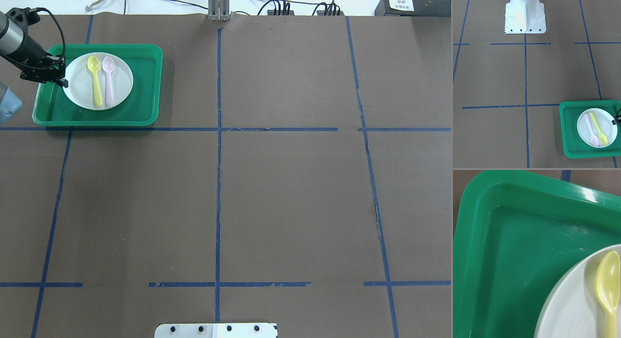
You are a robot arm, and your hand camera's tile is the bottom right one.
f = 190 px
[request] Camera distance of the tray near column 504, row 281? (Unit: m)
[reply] Around 0.178 m.
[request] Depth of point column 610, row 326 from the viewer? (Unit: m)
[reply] I'd estimate 0.184 m.
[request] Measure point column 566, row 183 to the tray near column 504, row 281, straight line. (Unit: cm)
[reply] Around 10.4 cm.
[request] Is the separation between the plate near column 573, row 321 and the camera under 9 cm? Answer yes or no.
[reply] no
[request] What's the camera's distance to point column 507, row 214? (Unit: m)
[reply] Close to 0.180 m.
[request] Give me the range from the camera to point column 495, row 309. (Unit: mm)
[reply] Close to 175 mm.
